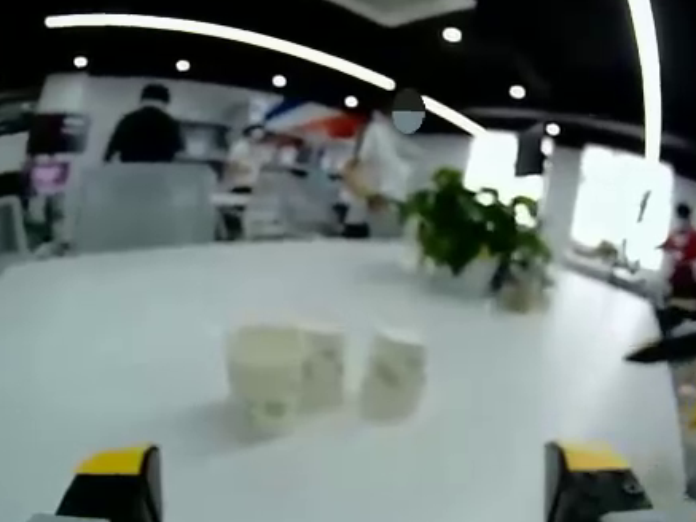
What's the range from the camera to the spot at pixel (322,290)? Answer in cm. Approx. 69.2 centimeters
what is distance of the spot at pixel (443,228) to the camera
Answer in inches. Approx. 30.2 inches
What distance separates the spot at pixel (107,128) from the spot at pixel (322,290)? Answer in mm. Approx. 4576 millimeters
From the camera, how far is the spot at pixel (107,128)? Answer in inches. Approx. 135.3 inches
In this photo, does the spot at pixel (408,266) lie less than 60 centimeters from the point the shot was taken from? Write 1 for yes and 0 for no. 0
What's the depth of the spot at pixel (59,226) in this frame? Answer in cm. Approx. 215.5 centimeters
